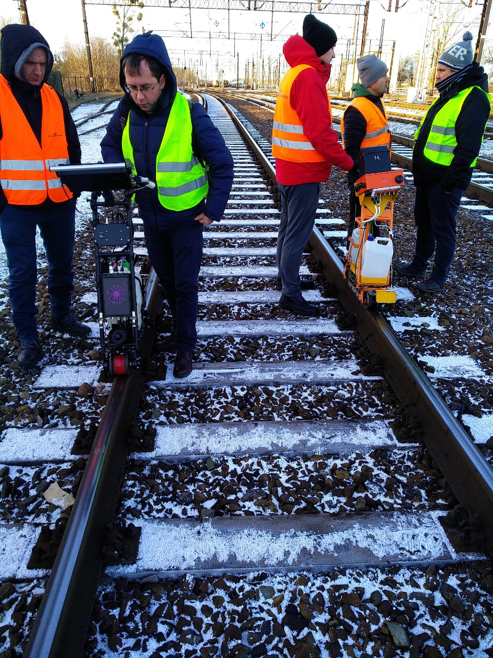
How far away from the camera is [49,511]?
2.19m

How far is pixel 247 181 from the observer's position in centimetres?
832

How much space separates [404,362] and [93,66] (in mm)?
49101

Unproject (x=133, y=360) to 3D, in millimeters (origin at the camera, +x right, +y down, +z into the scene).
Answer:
(-708, 197, 2936)

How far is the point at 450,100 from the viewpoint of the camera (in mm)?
4027

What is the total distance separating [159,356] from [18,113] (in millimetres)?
1834

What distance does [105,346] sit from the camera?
9.39 feet

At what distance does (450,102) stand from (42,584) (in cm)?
447

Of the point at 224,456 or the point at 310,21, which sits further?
the point at 310,21

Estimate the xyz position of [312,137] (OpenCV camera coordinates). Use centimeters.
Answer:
(48, -138, 339)

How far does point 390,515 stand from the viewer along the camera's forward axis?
2.19 metres

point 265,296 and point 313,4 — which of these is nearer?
point 265,296

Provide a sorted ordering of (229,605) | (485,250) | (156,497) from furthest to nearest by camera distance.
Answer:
(485,250)
(156,497)
(229,605)

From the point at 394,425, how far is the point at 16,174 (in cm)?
287

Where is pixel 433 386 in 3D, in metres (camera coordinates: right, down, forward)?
(1.11, 0.34, 2.78)

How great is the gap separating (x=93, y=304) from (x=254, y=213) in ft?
10.5

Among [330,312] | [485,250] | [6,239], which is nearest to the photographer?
[6,239]

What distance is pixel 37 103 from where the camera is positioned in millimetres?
3090

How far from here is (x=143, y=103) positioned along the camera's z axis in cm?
256

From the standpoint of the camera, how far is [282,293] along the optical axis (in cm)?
410

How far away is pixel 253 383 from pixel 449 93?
3.06 m

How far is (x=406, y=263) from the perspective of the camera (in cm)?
507

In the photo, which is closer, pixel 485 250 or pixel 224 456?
pixel 224 456
